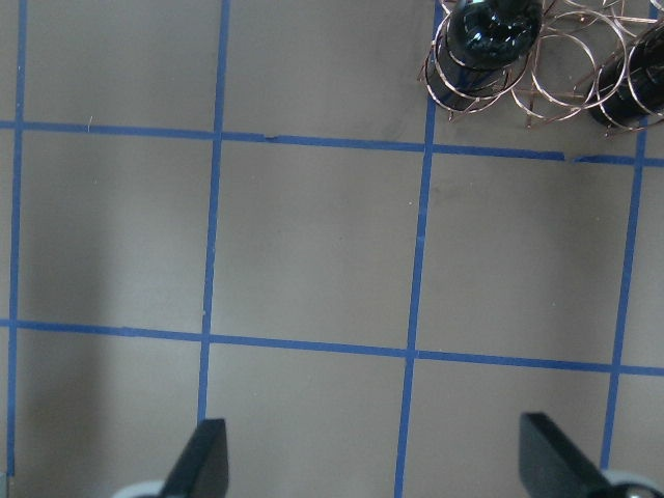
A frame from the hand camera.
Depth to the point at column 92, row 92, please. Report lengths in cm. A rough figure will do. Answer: 56
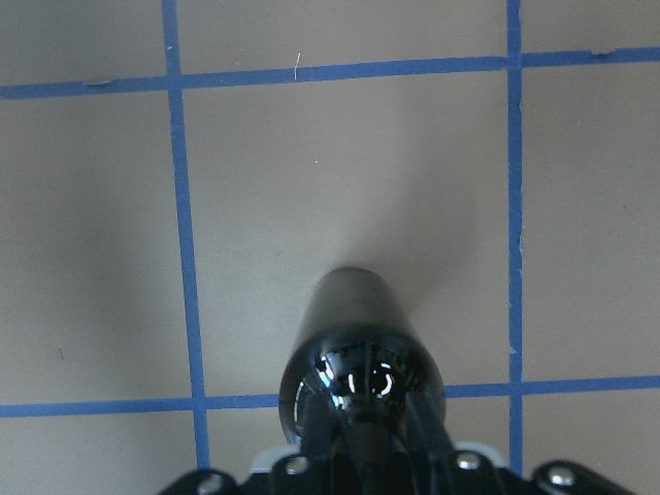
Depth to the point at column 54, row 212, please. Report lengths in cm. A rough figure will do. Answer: 35
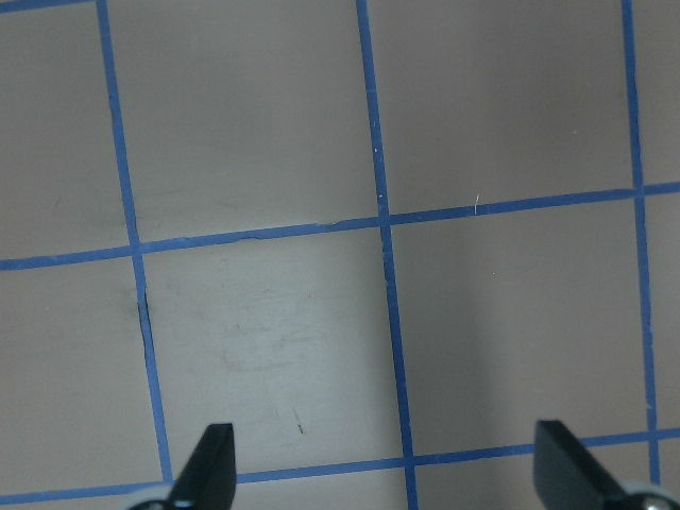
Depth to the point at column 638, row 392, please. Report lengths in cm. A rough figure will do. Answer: 48
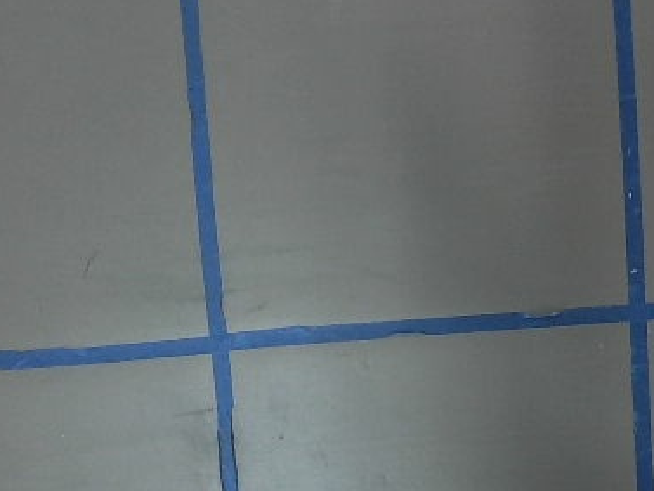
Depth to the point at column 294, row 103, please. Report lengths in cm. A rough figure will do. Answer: 46
